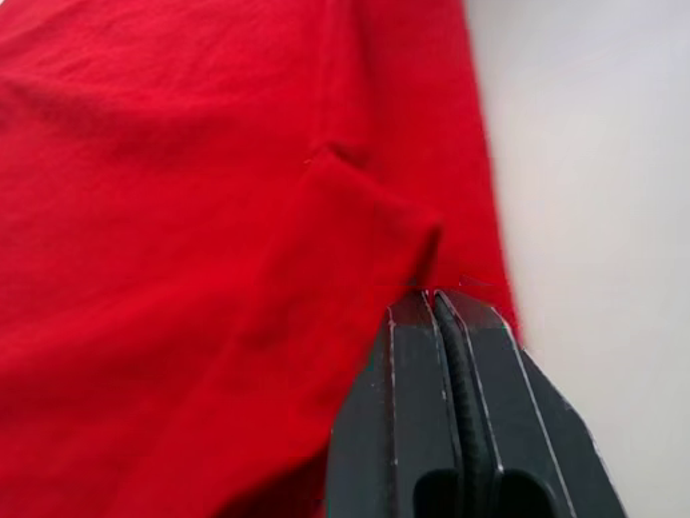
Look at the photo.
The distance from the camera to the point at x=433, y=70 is 15.3 cm.
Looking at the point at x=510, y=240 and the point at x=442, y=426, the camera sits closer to the point at x=442, y=426.
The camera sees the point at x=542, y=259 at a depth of 11.2 cm.
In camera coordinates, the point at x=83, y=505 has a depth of 10.9 cm.
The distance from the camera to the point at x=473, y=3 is 19.0 cm.
